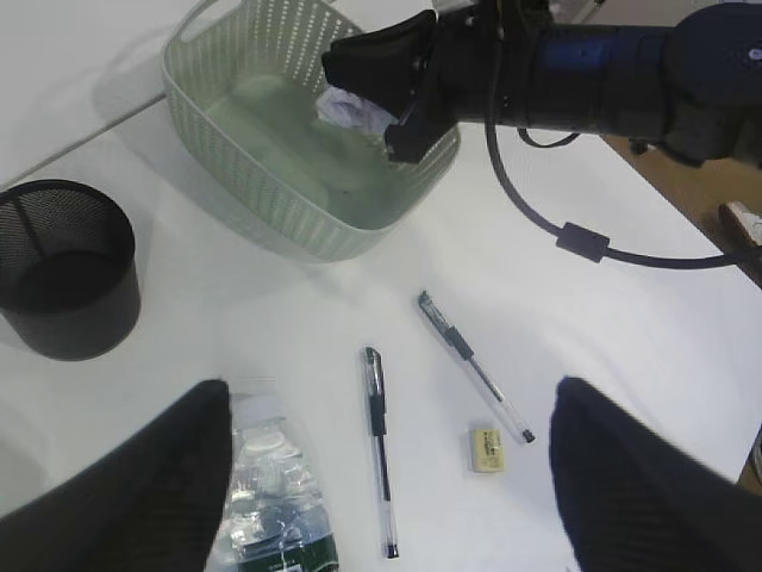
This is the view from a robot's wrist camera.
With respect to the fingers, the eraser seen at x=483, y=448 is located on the right.
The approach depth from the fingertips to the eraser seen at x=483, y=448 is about 27.6 cm.
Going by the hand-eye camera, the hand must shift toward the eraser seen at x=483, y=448 down.
